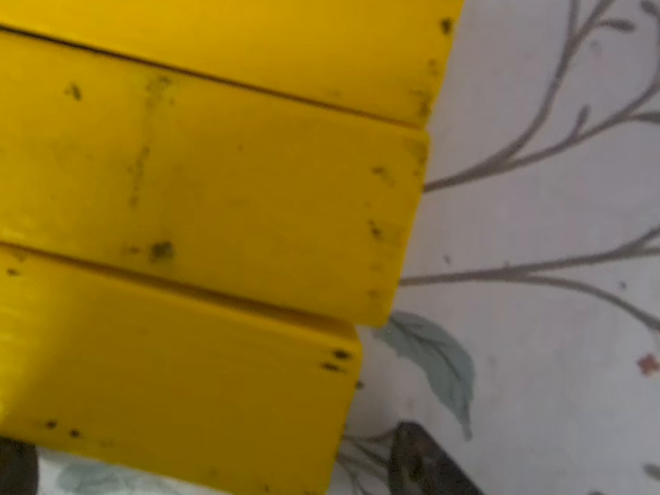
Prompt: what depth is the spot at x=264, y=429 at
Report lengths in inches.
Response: approx. 3.5 in

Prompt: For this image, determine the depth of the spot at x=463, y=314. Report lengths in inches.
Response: approx. 4.2 in

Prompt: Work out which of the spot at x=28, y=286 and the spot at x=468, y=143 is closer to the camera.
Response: the spot at x=28, y=286

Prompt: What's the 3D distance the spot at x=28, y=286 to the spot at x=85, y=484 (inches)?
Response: approx. 1.8 in

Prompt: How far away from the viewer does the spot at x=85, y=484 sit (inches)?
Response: approx. 4.0 in

